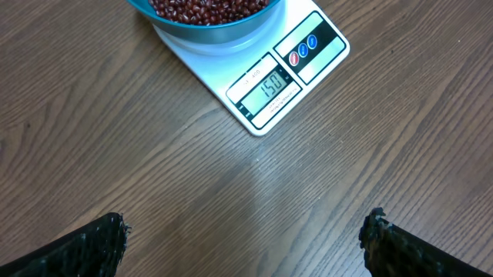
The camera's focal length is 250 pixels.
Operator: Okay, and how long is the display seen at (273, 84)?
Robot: About 5 cm
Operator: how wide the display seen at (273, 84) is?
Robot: About 2 cm
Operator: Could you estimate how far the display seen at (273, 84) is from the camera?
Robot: About 27 cm
